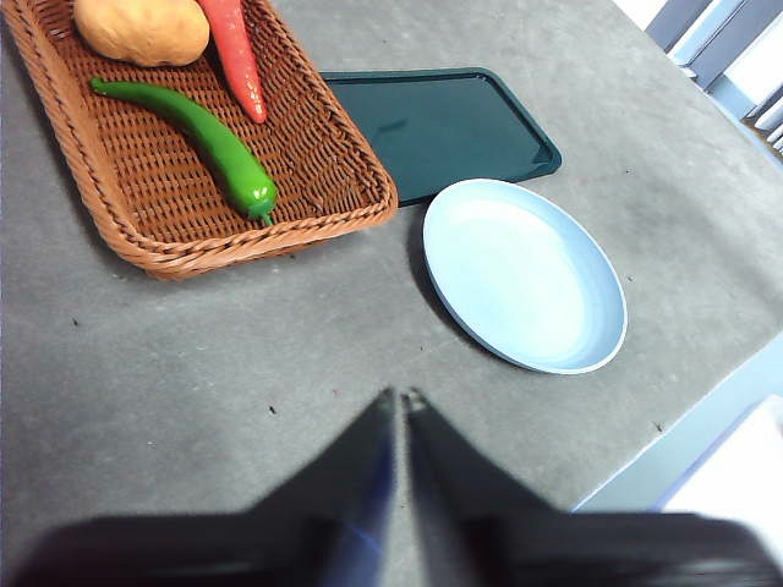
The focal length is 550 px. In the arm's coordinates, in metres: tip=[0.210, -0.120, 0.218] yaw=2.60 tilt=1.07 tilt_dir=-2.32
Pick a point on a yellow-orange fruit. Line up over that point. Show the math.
Yellow-orange fruit: pixel (141, 29)
Spot straight below the gripper: (257, 584)
Gap right in the image ~ -0.146 m
Gap up in the image ~ 0.334 m
Image right, in the arm's axes = (cos(yaw), sin(yaw)) = (cos(2.60), sin(2.60)) = (-0.857, 0.516)
Image up, in the arm's axes = (-sin(yaw), cos(yaw)) = (-0.516, -0.857)
Move = gap right * image right + gap up * image up = -0.146 * (-0.857, 0.516) + 0.334 * (-0.516, -0.857) = (-0.047, -0.362) m
Target = tip + move = (0.210, -0.120) + (-0.047, -0.362) = (0.163, -0.482) m
Distance to move = sqrt((-0.047)**2 + (-0.362)**2) = 0.365 m
Lined up before the move (within 0.02 m)? 0.365 >= 0.02, so no
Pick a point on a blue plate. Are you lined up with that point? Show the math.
Blue plate: pixel (525, 275)
Spot straight below the gripper: (257, 584)
Gap right in the image ~ 0.197 m
Gap up in the image ~ 0.261 m
Image right, in the arm's axes = (cos(yaw), sin(yaw)) = (cos(2.60), sin(2.60)) = (-0.857, 0.516)
Image up, in the arm's axes = (-sin(yaw), cos(yaw)) = (-0.516, -0.857)
Move = gap right * image right + gap up * image up = 0.197 * (-0.857, 0.516) + 0.261 * (-0.516, -0.857) = (-0.304, -0.122) m
Target = tip + move = (0.210, -0.120) + (-0.304, -0.122) = (-0.094, -0.242) m
Distance to move = sqrt((-0.304)**2 + (-0.122)**2) = 0.328 m
Lined up (within 0.02 m)? 0.328 >= 0.02, so no
